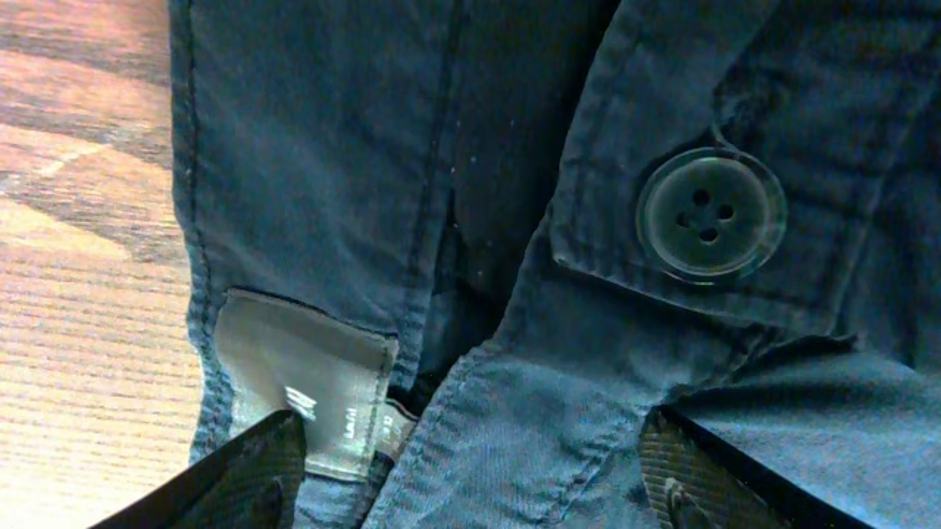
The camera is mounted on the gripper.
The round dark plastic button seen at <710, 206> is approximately 2cm in width.
